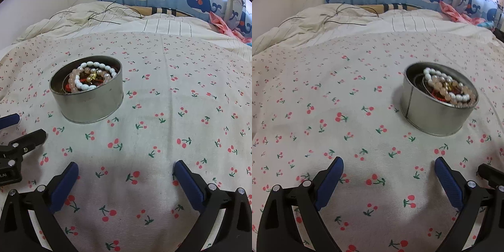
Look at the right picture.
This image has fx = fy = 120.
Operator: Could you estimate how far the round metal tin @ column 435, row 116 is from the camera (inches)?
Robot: 4.6 inches
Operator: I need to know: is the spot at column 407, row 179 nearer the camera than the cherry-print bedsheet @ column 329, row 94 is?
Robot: yes
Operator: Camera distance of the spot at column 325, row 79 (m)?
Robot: 0.196 meters
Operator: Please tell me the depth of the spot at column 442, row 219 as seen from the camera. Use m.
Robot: 0.078 meters
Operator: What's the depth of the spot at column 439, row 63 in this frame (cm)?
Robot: 22.4 centimeters
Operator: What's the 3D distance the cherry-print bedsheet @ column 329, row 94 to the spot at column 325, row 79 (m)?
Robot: 0.043 meters
